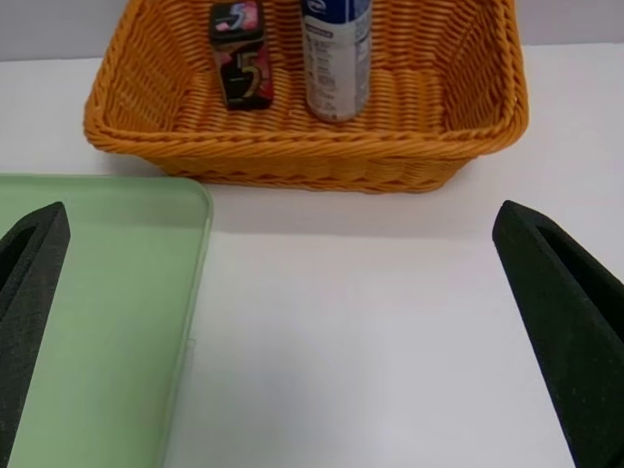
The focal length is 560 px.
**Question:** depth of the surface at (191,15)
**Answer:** 19.1 in

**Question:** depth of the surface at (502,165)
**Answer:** 17.7 in

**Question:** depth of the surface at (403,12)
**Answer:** 18.6 in

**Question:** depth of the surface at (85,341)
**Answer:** 14.8 in

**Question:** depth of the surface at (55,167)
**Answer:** 18.6 in

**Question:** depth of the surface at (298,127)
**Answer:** 18.4 in

